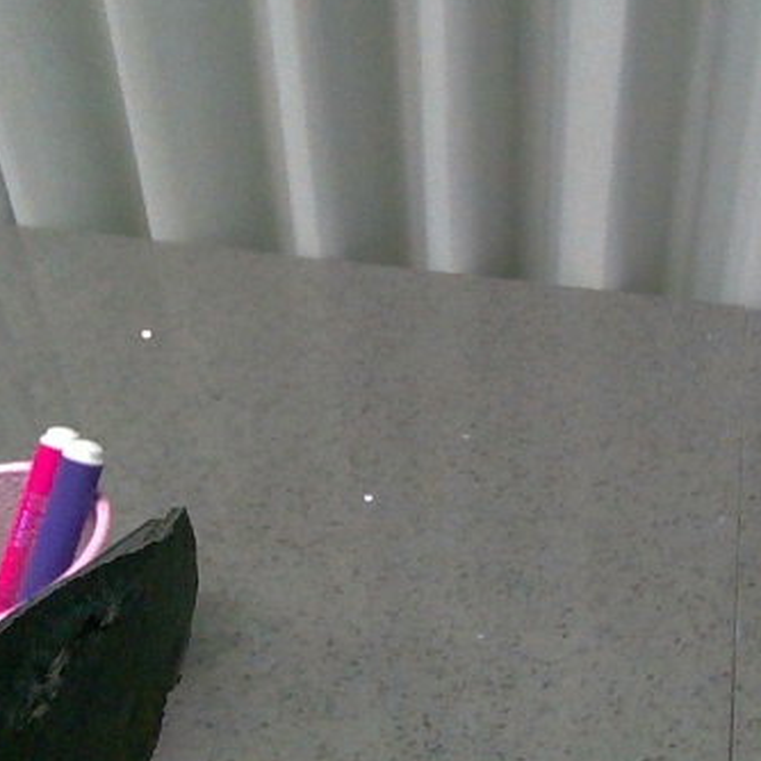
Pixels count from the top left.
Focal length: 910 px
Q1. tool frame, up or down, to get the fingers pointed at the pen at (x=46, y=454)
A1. Go down.

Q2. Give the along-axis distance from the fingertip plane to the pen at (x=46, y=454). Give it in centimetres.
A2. 19.5cm ahead.

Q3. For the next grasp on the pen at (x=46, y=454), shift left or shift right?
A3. Looks like left.

